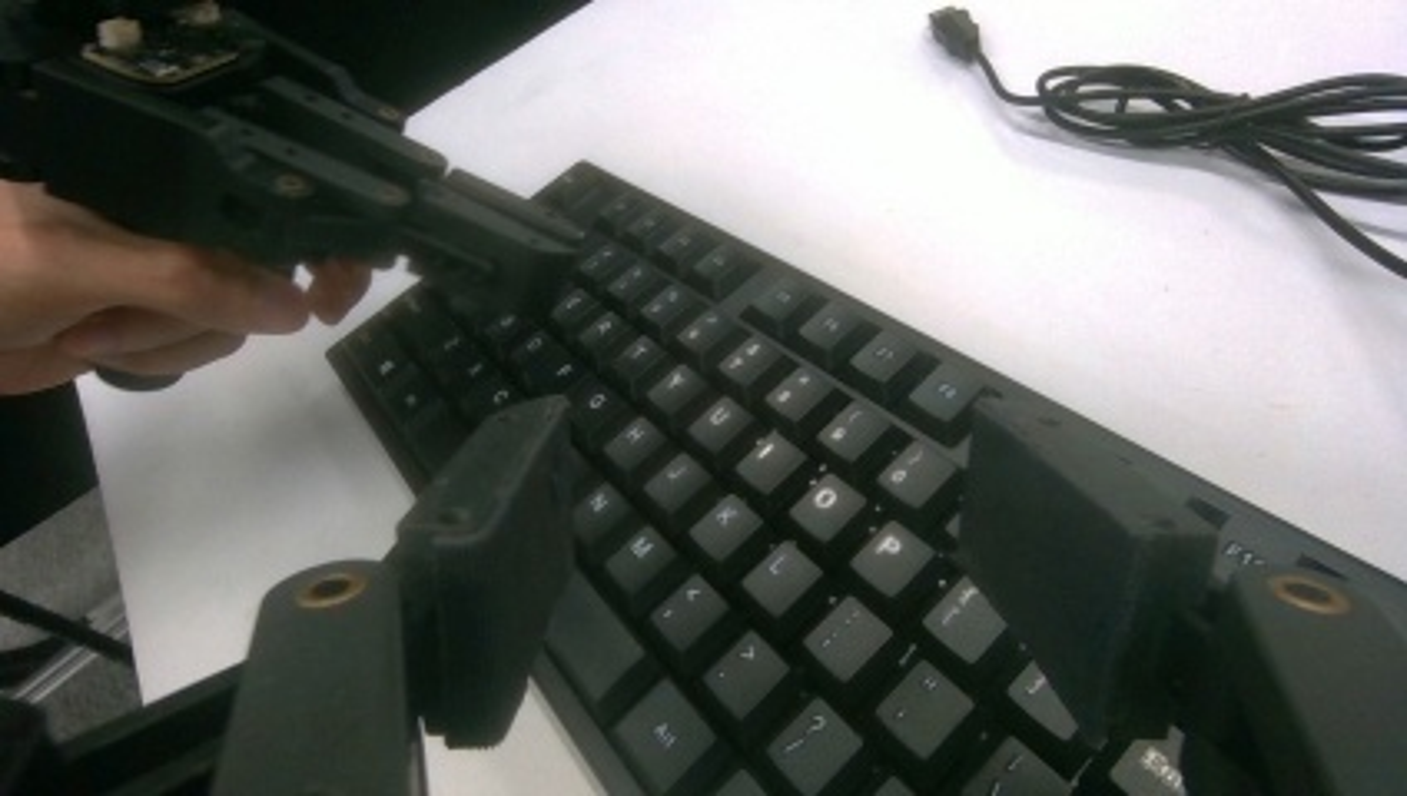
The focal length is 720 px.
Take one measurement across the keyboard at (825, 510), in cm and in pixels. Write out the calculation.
Actual size ≈ 12.9 cm
Edges: (546, 692), (1020, 385)
Size in the image = √((1020 - 546)² + (692 - 385)²) = 565 px
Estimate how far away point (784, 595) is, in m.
0.15
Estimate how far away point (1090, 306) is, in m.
0.20
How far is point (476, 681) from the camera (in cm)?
7.1
